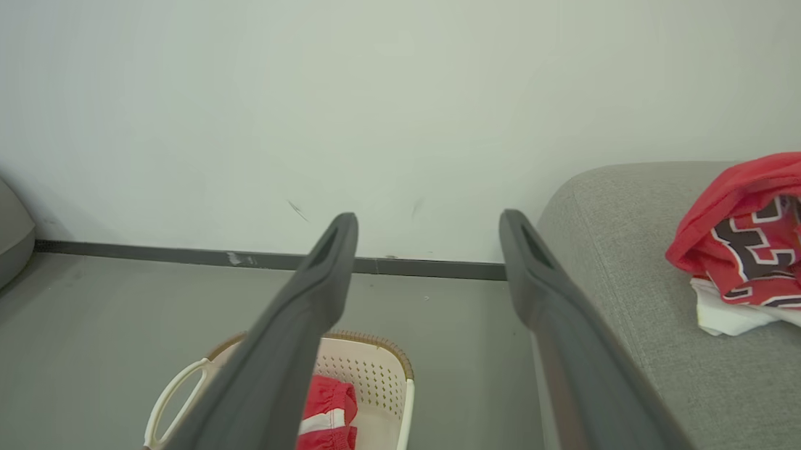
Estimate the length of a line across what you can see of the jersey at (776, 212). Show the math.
Real span ≈ 9.3 cm
Edge pixels: (767, 306), (782, 153)
Span in the image = √((782 − 767)² + (306 − 153)²) = 154 px
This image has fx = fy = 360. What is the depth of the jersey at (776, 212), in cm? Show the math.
Depth = focal length × real span / span in the image = 360 × 9.3 / 154 = 21.7 cm
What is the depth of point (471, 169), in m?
0.61
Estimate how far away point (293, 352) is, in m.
0.07
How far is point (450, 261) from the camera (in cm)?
74.0
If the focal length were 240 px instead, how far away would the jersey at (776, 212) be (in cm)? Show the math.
Depth = focal length × real span / span in the image = 240 × 9.3 / 154 = 14.5 cm
